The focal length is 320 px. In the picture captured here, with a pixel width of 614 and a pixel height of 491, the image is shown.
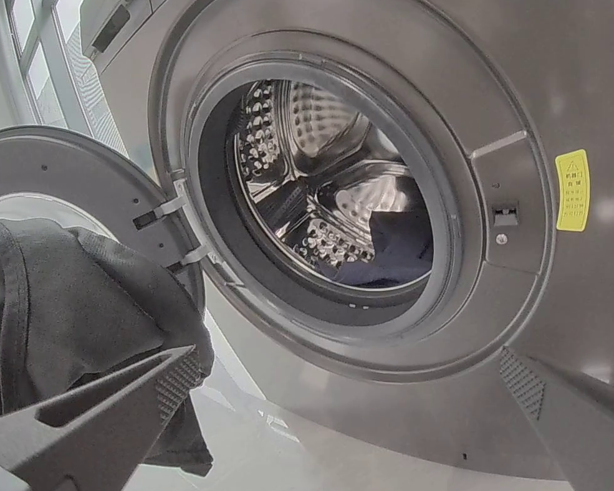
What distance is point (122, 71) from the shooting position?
1.146 ft

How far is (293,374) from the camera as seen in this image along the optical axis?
52.5 centimetres

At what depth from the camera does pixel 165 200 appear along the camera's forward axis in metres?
0.420

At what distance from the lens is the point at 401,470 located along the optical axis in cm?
48.6

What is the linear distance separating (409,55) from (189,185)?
0.321 metres

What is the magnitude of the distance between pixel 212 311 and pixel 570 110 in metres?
0.569

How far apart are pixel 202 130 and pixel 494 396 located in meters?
0.419

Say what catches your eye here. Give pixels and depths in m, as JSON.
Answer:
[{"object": "open door", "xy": [55, 169], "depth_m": 0.346}]

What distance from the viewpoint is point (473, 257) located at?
0.760 ft

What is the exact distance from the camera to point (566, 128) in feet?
0.461

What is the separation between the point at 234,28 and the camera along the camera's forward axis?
0.236 m

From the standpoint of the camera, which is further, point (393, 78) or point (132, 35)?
point (132, 35)

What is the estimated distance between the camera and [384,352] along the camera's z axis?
1.187ft

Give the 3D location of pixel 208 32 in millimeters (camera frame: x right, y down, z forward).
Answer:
(-96, -191, 252)

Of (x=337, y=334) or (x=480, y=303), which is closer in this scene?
(x=480, y=303)

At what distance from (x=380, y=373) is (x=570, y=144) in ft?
1.077

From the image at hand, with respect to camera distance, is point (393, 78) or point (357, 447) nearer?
point (393, 78)

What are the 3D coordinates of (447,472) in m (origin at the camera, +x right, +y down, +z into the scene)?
(0.214, 0.379, 0.449)
